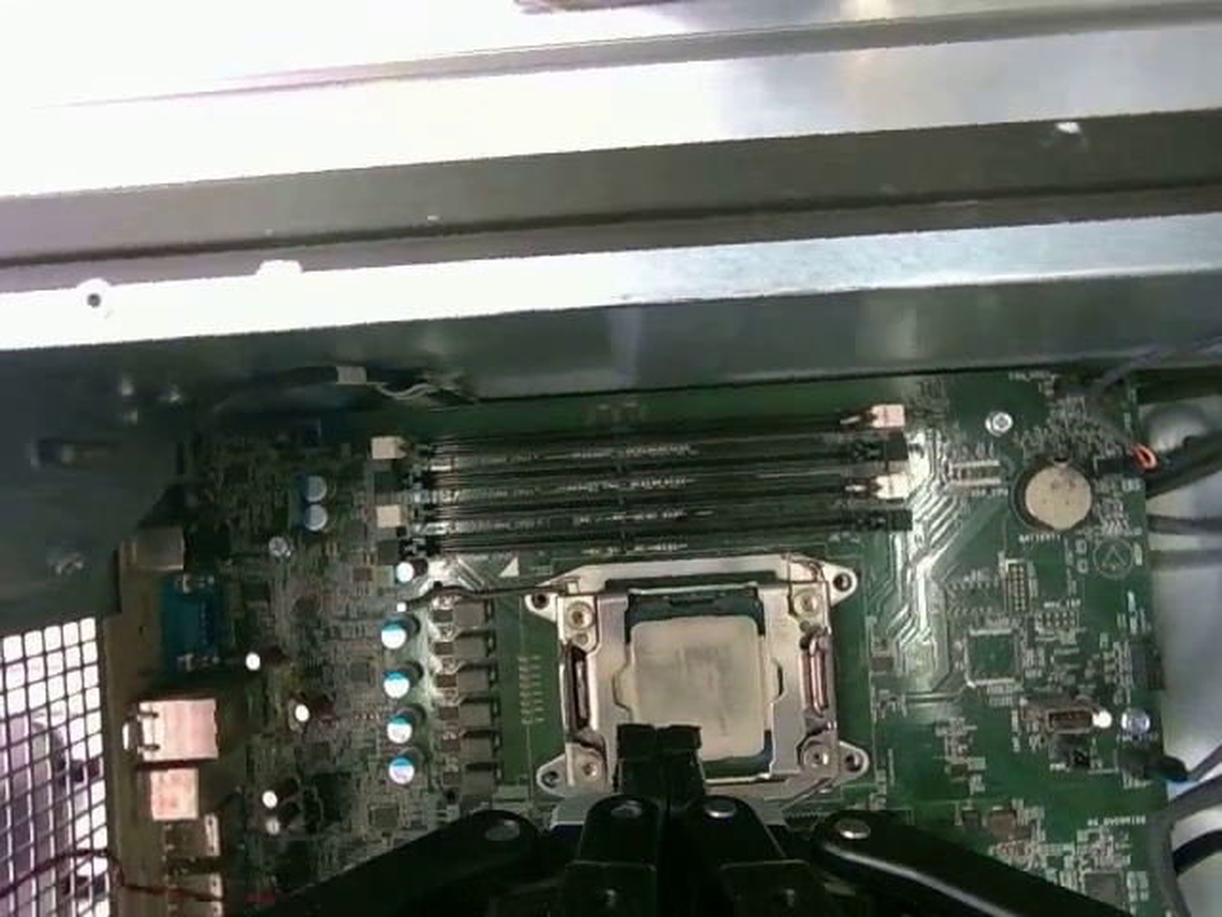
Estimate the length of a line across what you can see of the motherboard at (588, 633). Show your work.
Physical size ≈ 30.4 cm
Edges: (162, 626), (1153, 644)
Apparent size = √((1153 − 162)² + (644 − 626)²) = 991 px
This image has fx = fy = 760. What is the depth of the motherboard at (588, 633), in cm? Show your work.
Distance = focal length × physical size / apparent size = 760 × 30.4 / 991 = 23.3 cm
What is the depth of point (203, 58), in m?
0.27
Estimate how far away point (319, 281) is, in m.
0.09
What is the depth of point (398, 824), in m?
0.24
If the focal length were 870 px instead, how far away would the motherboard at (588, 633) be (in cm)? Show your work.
Distance = focal length × physical size / apparent size = 870 × 30.4 / 991 = 26.7 cm
